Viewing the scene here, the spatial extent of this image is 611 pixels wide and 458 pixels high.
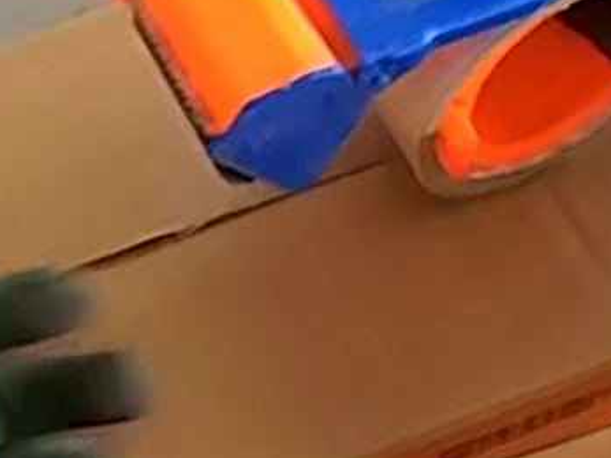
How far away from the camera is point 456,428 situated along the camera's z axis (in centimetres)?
37.8

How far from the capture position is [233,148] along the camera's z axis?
30.7 cm

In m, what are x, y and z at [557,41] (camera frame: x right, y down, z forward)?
(0.074, -0.055, 0.393)

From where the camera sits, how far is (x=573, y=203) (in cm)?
39.5

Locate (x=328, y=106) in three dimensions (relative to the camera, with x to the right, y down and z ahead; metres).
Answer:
(0.005, -0.028, 0.305)

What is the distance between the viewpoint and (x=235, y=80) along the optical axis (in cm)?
29.8

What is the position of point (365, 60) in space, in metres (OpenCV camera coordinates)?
(0.014, -0.038, 0.303)

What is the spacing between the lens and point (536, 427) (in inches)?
15.17

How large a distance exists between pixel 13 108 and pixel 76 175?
0.03m

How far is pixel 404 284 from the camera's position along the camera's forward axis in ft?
1.25

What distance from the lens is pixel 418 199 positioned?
1.270 feet

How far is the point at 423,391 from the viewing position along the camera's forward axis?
0.38 meters

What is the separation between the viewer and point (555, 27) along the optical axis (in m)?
0.40
